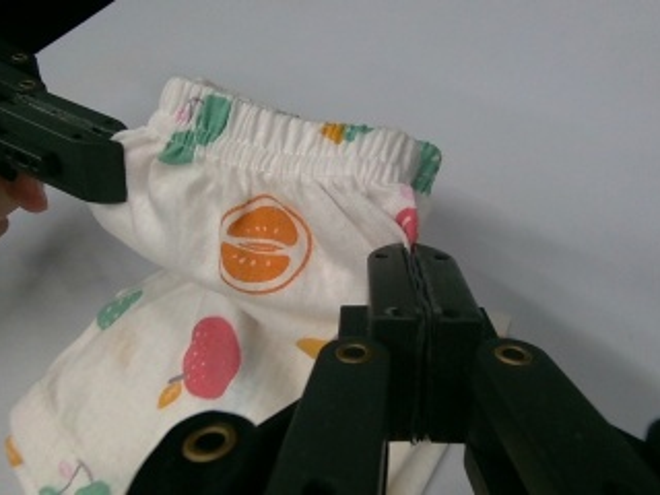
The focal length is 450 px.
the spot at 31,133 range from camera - 5.8 in
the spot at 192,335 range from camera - 7.1 in
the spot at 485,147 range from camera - 7.8 in
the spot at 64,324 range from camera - 9.0 in
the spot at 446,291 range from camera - 3.2 in
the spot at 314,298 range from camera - 4.9 in
